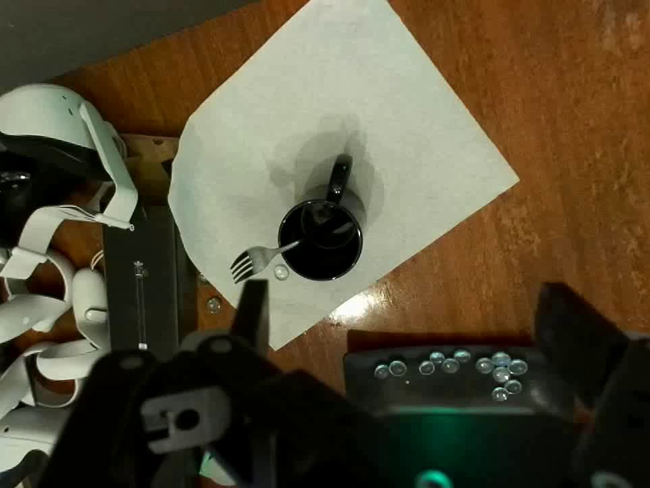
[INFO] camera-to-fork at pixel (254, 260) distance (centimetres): 45.9
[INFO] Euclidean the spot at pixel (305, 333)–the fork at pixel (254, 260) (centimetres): 18.6
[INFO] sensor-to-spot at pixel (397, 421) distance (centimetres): 9.4
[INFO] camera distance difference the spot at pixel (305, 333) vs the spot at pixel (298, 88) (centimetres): 8.3
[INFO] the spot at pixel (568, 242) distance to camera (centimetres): 54.4
